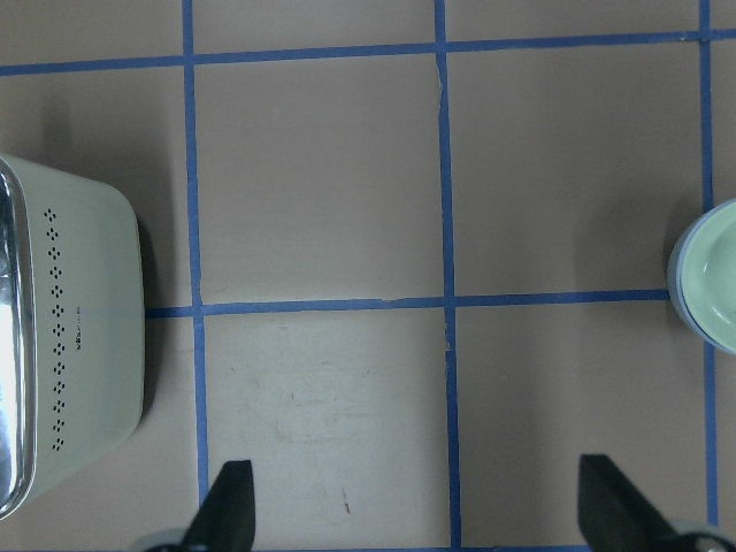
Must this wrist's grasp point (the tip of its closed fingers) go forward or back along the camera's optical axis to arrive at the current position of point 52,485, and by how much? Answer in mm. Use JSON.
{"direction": "forward", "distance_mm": 217}

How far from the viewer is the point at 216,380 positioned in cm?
50.8

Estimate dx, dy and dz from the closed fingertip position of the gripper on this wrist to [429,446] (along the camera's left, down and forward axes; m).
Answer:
(-0.042, 0.101, 0.341)

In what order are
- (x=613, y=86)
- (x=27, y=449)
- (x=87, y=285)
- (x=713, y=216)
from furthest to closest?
(x=613, y=86) → (x=713, y=216) → (x=87, y=285) → (x=27, y=449)

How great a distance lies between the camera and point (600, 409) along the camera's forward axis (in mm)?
496

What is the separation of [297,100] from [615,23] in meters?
0.303

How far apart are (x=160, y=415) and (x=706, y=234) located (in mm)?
517

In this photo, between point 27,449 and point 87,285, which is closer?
point 27,449

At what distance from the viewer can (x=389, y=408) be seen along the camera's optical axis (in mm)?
502

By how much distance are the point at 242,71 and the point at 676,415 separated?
1.700ft

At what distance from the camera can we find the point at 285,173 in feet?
1.649

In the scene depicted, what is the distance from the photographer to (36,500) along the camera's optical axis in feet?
1.692

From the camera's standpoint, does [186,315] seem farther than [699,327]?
Yes

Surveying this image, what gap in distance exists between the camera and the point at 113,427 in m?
0.442

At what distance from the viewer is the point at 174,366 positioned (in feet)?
1.669

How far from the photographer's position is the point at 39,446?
1.155ft

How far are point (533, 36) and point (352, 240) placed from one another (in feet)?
0.828

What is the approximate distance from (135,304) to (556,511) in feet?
1.410

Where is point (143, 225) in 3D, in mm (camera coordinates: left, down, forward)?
(217, -50, 508)

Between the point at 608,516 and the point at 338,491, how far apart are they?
415 millimetres

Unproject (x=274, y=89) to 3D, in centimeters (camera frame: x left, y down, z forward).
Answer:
(9.1, -17.8, 50.1)

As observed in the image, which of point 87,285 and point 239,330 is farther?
point 239,330

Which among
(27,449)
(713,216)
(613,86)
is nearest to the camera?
(27,449)

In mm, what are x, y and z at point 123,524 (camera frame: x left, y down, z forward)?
(239, 238, 513)

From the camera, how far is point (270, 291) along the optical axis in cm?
50.5

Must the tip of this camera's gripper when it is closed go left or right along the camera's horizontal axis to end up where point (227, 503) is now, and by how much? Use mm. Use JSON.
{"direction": "left", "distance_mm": 45}

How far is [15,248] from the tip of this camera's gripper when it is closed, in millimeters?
309
